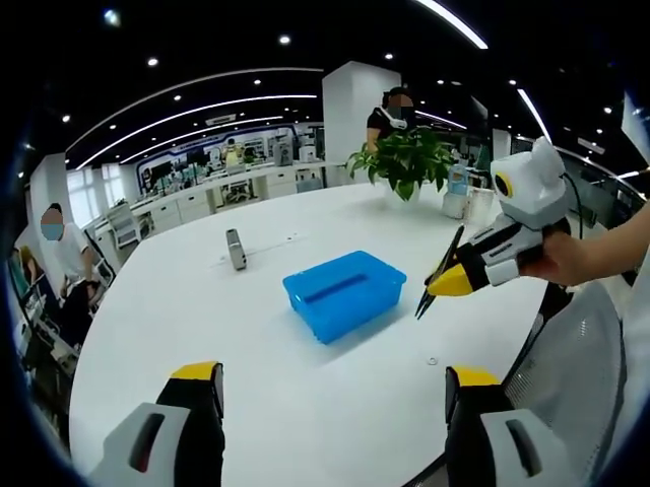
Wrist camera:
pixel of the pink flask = not in frame
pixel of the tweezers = (439,272)
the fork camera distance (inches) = not in frame
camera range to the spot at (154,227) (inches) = 70.3
